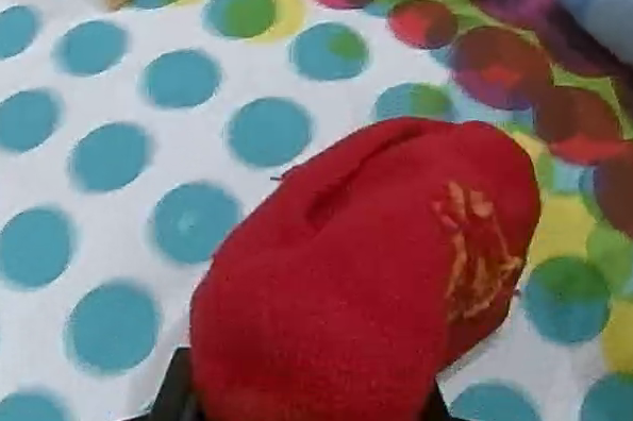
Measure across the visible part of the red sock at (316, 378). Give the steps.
Real size ≈ 3.7 cm
Edge pixels: (191, 329), (419, 419)
Size in pixels = √((419 - 191)² + (419 - 329)²) = 245 px
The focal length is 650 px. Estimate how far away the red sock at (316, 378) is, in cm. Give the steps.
Distance from the camera = focal length · real size / size in pixels = 650 · 3.7 / 245 = 9.8 cm
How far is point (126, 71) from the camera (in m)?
0.195
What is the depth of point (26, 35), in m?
0.205
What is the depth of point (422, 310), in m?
0.097
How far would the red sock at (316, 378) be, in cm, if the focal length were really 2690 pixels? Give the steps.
Distance from the camera = focal length · real size / size in pixels = 2690 · 3.7 / 245 = 40.6 cm
